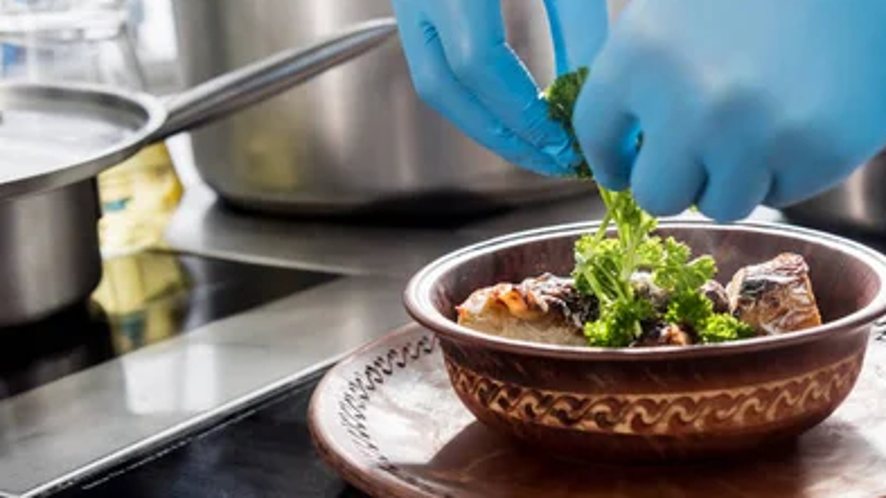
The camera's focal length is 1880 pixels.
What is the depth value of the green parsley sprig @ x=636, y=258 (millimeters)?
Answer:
684 millimeters
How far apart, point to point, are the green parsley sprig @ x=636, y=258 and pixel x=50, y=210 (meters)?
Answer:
0.290 meters
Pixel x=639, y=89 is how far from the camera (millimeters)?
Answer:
649 millimeters
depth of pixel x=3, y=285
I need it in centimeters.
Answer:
81.3 centimeters
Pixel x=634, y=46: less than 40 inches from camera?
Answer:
Yes
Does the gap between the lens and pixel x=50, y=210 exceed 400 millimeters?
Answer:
Yes
